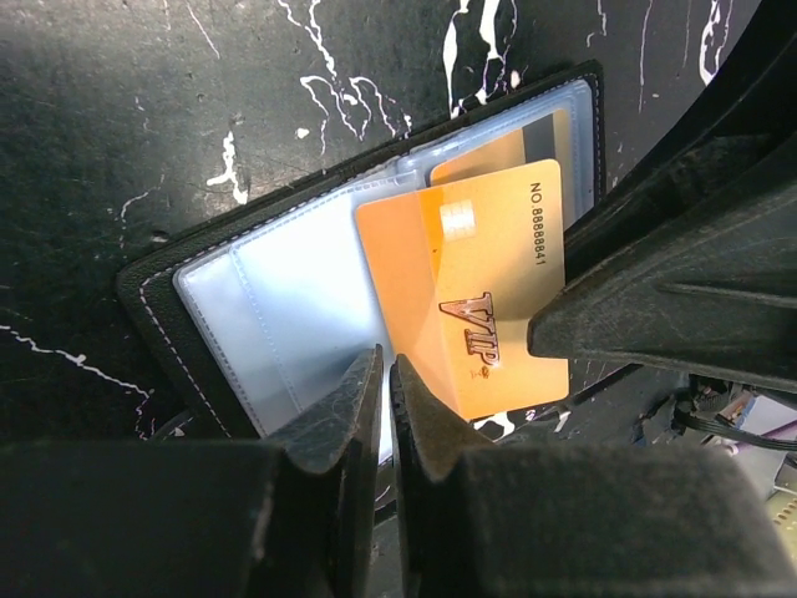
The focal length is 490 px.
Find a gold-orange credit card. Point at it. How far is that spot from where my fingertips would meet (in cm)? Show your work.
Where the fingertips would meet: at (383, 364), depth ≈ 14.9 cm
Gold-orange credit card: at (466, 254), depth ≈ 13.6 cm
Forward = object depth − fingertip depth = 13.6 − 14.9 = -1.3 cm
Right of the fingertips ≈ 2.3 cm
Down from the fingertips ≈ -3.2 cm
Straight-line distance = √(forward² + right² + down²) = √((-1.3)² + 2.3² + (-3.2)²) = 4.1 cm
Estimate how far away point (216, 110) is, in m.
0.105
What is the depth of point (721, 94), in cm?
12.8
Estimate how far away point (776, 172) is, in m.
0.103
